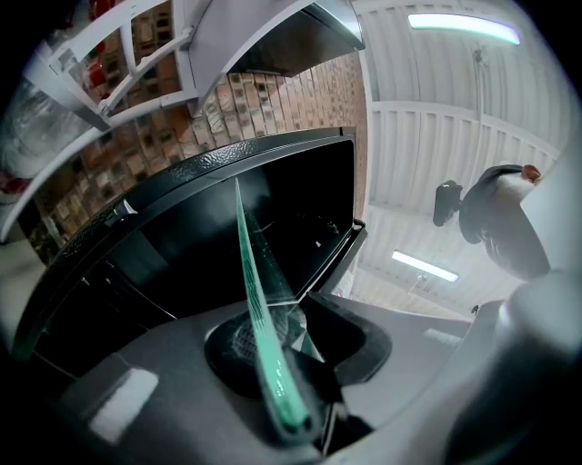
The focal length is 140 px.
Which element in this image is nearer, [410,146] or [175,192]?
[175,192]

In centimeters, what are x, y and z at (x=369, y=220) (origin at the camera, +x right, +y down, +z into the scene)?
(148.7, -16.7, 243.5)

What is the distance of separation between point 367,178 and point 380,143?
1.950ft

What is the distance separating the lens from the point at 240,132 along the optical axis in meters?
0.46

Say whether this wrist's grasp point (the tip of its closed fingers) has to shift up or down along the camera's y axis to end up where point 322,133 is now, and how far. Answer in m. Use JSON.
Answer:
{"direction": "up", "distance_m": 0.235}

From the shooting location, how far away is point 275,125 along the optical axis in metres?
0.55

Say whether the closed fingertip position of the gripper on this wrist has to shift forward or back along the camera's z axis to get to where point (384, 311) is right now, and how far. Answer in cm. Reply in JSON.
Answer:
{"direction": "back", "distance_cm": 4.2}

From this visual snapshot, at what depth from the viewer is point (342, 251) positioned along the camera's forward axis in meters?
0.44

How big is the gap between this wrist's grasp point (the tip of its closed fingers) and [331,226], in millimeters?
395

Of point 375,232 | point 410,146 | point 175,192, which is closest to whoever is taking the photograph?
point 175,192

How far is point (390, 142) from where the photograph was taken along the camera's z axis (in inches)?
58.23

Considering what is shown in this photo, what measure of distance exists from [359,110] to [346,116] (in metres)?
0.35

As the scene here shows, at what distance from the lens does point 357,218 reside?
183.4 centimetres

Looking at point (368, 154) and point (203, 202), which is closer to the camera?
point (203, 202)

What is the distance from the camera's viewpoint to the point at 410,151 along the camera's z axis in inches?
53.30

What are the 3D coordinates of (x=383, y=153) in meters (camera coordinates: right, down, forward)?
(1.332, -1.101, 1.647)

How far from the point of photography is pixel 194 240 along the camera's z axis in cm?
39.6

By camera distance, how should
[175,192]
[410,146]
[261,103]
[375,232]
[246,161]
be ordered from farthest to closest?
[375,232], [410,146], [261,103], [246,161], [175,192]

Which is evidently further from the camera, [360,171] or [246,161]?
[360,171]

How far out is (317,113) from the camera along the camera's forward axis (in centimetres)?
69.7

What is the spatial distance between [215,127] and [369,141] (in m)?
1.73

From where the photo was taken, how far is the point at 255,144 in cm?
14.8

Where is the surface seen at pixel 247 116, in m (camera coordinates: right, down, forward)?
(-0.180, -0.457, 0.451)

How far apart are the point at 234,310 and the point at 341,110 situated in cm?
131.4

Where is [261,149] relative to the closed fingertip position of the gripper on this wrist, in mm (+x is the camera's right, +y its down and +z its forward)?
(-46, -152, 45)

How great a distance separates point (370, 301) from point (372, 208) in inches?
134.26

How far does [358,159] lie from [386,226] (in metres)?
1.57
